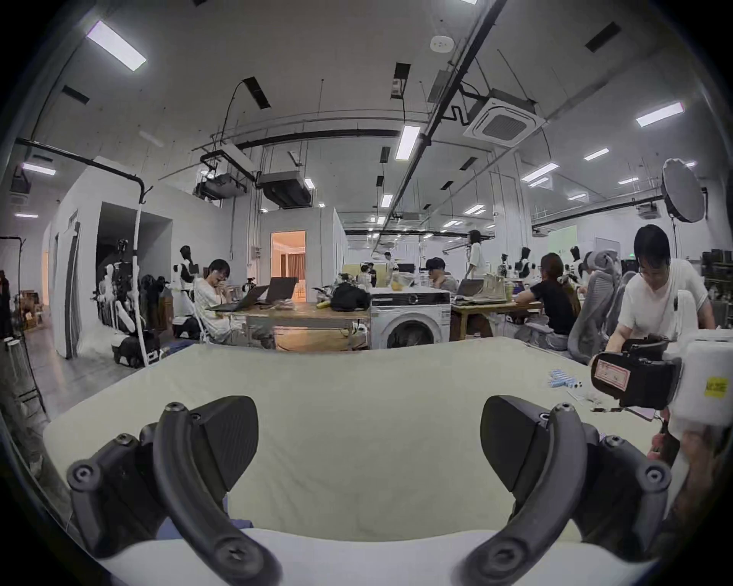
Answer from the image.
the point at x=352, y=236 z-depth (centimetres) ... 848
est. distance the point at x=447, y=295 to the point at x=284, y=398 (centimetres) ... 127
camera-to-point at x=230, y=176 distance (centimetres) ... 422
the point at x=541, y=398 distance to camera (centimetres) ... 50
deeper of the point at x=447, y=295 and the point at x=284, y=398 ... point at x=447, y=295
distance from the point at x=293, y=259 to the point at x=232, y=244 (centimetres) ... 193
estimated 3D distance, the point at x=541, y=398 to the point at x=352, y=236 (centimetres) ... 848
